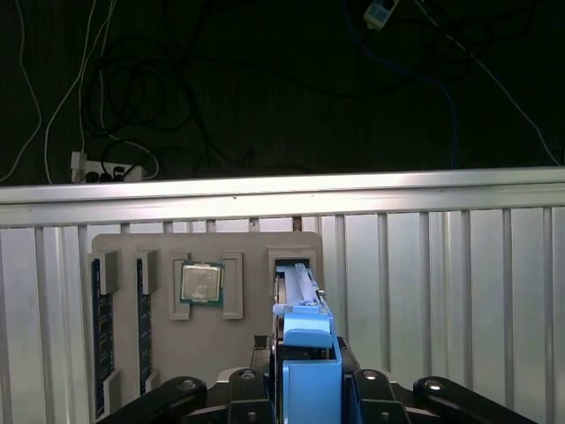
How wide do my fingers need to spread to hold the processor chip, in cm? -> About 3.7 centimetres, judging by the image.
What's the depth to the grey holder plate, in cm? -> Approximately 31.7 centimetres.
I'd like to know which is nearer the camera: the disk or the processor chip. -> Pretty sure it's the disk.
If I'm looking through this camera, how far away is the ribbed metal table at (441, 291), in cm? -> I'd estimate 33.2 centimetres.
